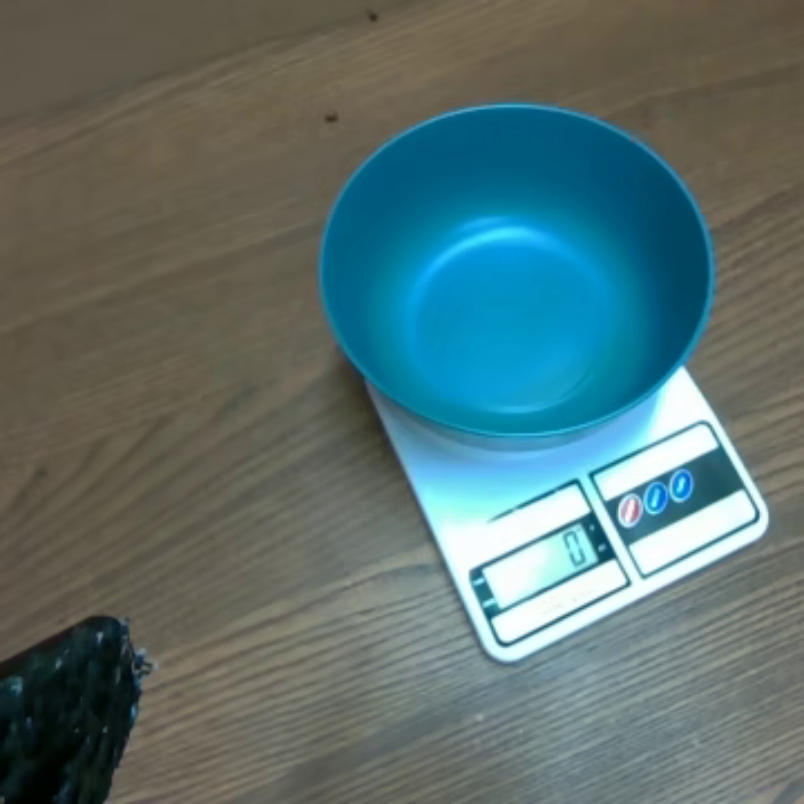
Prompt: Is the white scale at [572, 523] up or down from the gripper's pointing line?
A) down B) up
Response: A) down

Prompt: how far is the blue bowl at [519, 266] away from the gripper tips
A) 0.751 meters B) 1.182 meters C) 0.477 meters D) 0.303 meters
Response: D) 0.303 meters

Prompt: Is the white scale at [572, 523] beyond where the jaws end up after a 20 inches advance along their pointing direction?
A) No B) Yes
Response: A) No

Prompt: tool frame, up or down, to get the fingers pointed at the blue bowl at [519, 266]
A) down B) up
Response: A) down

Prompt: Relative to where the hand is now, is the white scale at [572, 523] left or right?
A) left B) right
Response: B) right

